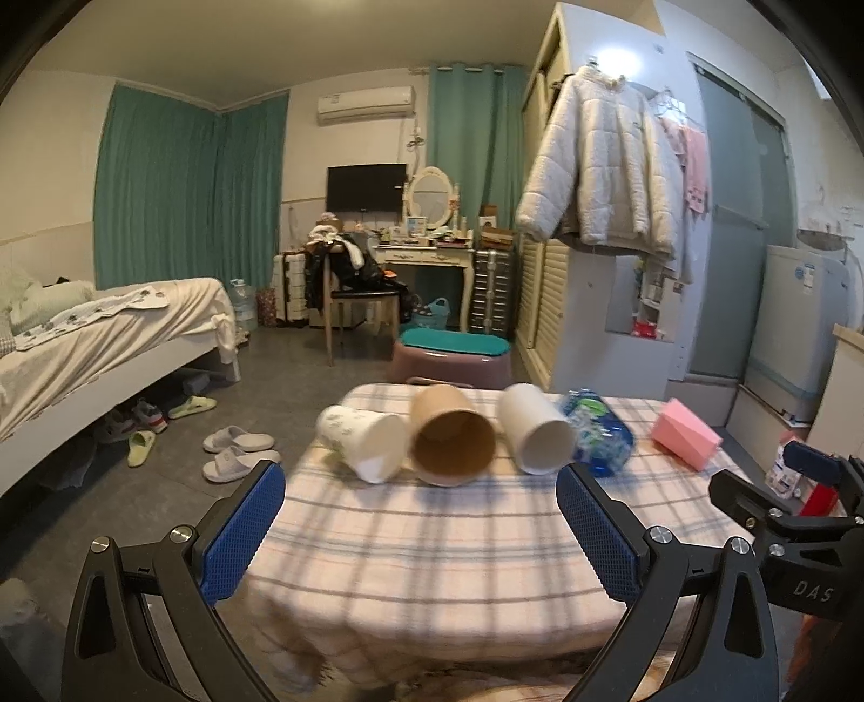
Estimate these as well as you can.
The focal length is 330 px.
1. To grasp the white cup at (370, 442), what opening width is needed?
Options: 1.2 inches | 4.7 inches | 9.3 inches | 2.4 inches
2.4 inches
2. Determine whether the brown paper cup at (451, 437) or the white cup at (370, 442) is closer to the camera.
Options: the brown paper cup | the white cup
the white cup
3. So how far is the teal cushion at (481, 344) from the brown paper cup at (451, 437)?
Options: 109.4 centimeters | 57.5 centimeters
57.5 centimeters
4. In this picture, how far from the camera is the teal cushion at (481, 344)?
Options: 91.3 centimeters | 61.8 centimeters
91.3 centimeters
